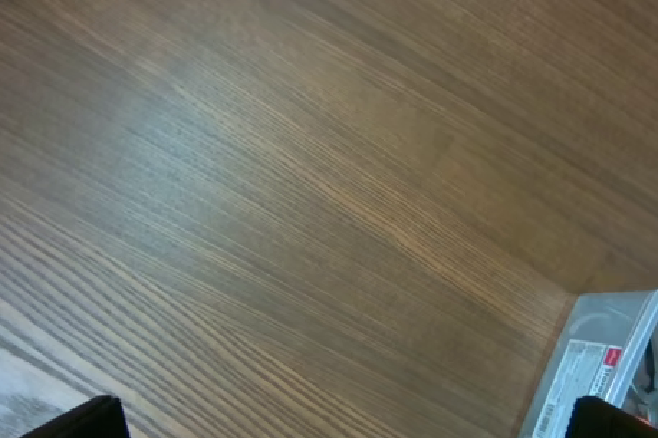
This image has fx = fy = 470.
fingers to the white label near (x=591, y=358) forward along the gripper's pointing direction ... 19 centimetres
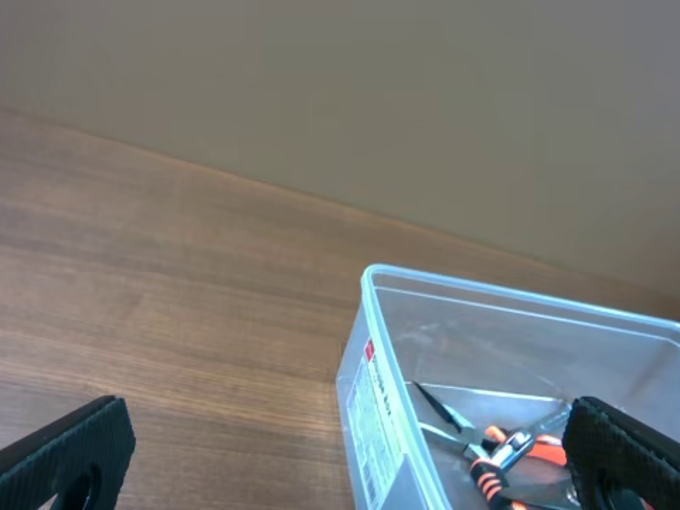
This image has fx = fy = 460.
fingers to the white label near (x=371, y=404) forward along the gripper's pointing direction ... 12 centimetres
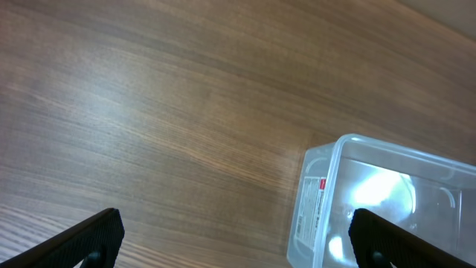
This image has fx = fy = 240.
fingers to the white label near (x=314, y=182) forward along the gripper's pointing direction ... 16 centimetres
